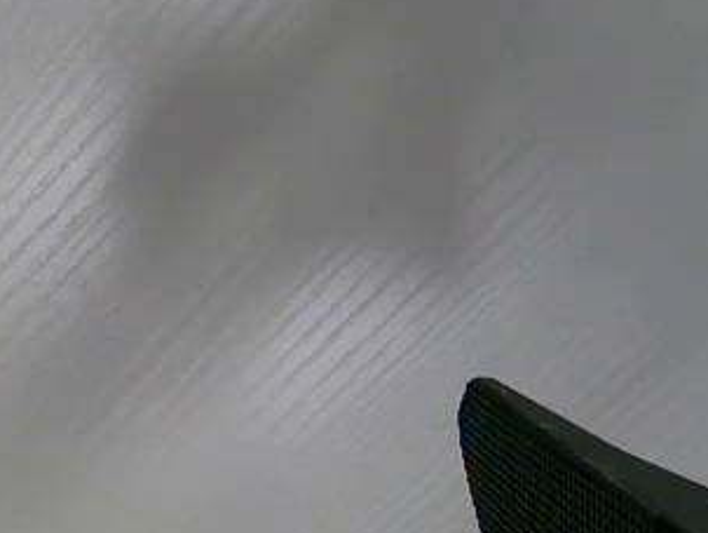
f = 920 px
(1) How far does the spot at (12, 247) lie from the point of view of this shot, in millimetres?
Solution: 210
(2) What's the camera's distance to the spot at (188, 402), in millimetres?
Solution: 225
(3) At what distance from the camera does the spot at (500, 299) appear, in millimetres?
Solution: 220
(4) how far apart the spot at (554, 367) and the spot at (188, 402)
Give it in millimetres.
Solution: 88
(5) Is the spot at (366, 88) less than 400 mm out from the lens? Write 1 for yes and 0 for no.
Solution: 1
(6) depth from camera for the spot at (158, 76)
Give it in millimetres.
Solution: 199
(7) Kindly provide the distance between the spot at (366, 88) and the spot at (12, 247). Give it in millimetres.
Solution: 90
